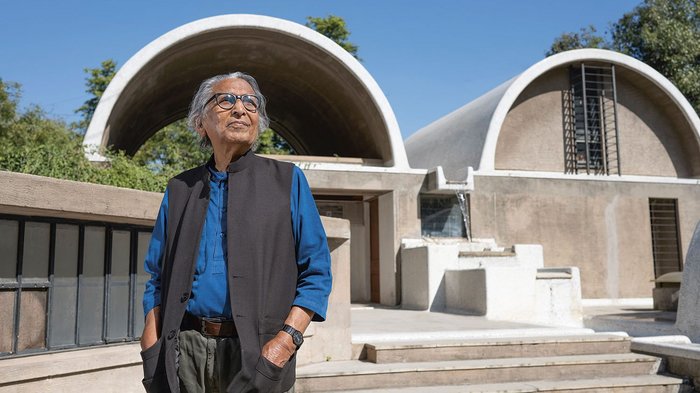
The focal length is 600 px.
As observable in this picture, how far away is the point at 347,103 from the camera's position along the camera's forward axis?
1551 cm

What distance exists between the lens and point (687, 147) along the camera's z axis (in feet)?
54.9

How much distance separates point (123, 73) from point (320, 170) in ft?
15.0

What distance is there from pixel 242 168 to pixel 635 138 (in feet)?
54.3

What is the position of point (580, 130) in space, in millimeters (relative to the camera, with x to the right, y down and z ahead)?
(6236, -1786, 16109)

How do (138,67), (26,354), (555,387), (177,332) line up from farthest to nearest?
(138,67) → (555,387) → (26,354) → (177,332)

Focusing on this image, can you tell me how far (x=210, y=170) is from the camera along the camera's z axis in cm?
244

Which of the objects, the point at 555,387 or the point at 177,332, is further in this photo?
the point at 555,387

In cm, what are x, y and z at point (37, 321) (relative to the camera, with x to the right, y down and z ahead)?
(-215, 86, 410)

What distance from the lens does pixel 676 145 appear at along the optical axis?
1686cm

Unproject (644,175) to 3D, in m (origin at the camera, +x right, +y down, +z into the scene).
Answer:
(8.08, -0.58, 16.34)

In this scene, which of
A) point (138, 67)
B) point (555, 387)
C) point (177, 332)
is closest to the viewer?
point (177, 332)

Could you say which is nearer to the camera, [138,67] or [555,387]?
[555,387]

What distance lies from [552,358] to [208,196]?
5017mm

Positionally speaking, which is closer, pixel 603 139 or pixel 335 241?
pixel 335 241

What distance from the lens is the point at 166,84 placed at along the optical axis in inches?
596

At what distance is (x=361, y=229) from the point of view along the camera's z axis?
16.0m

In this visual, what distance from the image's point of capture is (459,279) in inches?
452

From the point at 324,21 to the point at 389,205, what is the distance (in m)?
15.5

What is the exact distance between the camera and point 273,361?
1992mm

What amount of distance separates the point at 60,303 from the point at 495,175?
1162cm

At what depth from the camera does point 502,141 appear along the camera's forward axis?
50.6 ft

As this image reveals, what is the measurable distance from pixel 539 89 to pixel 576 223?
3.74 m
